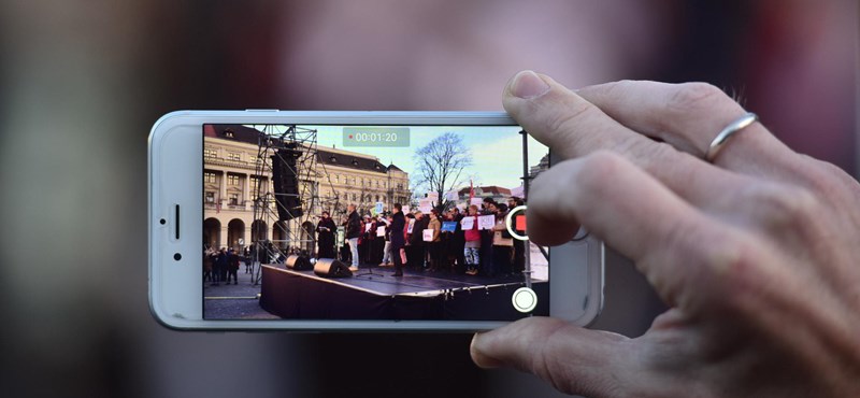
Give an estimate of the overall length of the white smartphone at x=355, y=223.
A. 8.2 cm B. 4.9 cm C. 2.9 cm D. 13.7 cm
D
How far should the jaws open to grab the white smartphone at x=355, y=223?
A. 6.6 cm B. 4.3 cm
A
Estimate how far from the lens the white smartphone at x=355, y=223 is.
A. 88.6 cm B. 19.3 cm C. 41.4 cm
B
